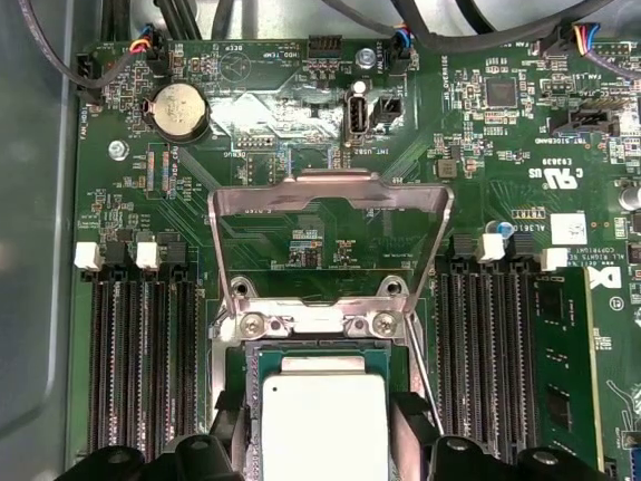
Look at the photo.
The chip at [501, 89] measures 0.012 meters across.
